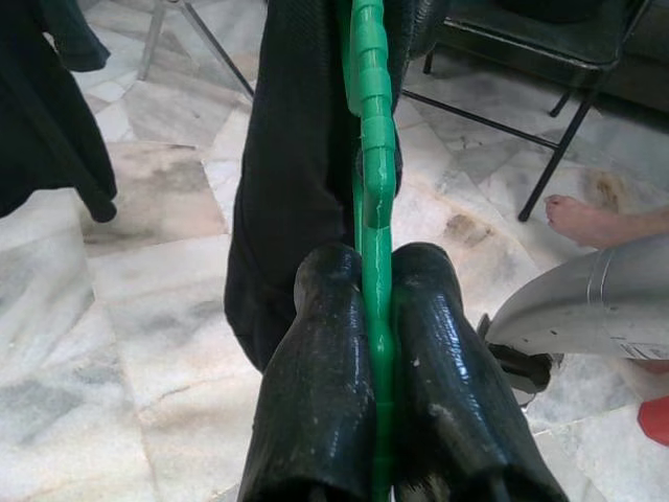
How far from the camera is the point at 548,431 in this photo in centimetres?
79.7

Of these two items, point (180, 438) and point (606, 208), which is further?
point (606, 208)

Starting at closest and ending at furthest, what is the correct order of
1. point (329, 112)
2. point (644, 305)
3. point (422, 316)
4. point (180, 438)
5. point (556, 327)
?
point (422, 316), point (329, 112), point (644, 305), point (556, 327), point (180, 438)

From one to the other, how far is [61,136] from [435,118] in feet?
2.955

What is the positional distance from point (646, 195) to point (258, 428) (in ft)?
4.362

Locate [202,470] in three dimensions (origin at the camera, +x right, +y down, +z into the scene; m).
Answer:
(-0.228, 0.371, 0.716)

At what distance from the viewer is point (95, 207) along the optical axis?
80.8cm

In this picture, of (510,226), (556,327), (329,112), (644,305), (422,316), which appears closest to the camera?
(422,316)

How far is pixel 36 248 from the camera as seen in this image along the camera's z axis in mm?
899

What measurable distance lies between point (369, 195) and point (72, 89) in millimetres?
715

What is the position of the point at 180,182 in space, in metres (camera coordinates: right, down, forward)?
(-0.373, -0.173, 1.004)

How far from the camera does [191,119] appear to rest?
1.103 metres

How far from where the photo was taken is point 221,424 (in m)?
0.754

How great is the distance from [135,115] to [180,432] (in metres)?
0.813

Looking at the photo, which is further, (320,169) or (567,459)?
(567,459)

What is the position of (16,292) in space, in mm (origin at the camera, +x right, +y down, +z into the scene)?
(-651, 77, 847)

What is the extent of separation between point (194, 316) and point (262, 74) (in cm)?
79.3

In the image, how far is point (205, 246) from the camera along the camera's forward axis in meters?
0.927

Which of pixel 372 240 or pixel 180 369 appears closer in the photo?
pixel 372 240

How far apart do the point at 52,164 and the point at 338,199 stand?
77.0 centimetres

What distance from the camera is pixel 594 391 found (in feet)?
2.767

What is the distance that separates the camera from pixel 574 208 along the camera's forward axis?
0.883 meters

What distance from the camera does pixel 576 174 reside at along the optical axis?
1109 millimetres
